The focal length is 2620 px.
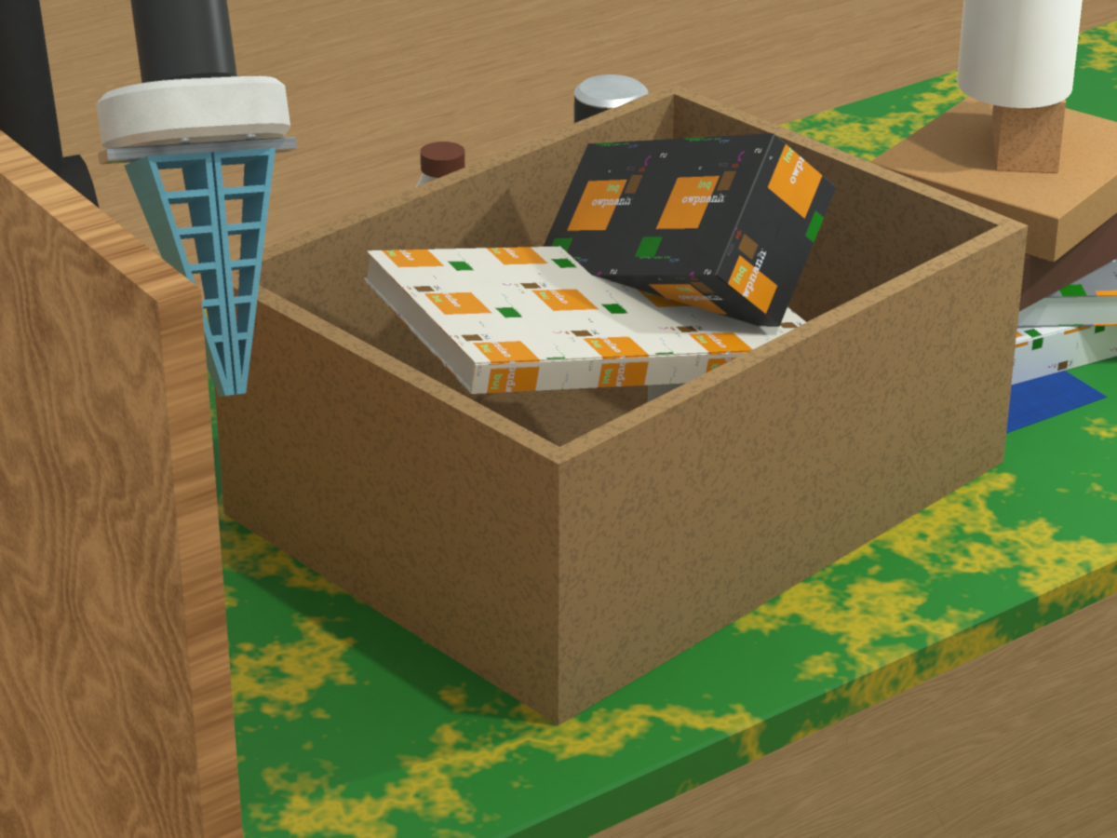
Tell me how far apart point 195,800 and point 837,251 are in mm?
668

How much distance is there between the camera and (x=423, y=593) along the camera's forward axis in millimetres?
1503

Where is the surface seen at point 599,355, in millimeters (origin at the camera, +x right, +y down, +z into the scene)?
(24, -36, 1488)

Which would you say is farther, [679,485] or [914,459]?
[914,459]

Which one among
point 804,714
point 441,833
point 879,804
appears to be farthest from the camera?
point 879,804

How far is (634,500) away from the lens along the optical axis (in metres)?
1.42

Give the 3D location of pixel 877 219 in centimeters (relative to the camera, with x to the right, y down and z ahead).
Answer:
(20.4, -12.8, 167.8)

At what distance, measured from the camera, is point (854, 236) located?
1.70 meters

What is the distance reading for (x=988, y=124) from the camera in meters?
1.83

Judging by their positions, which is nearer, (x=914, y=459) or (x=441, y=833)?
(x=441, y=833)

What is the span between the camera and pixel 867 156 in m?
2.09

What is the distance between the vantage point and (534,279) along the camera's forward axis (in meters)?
1.58

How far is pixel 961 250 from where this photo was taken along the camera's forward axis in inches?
62.00

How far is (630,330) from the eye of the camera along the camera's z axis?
1.53 m

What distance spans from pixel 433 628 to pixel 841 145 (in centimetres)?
75.1

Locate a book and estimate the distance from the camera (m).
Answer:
(552, 321), 1.522 m

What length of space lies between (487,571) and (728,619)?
0.17 m

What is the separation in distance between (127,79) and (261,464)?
2.82m
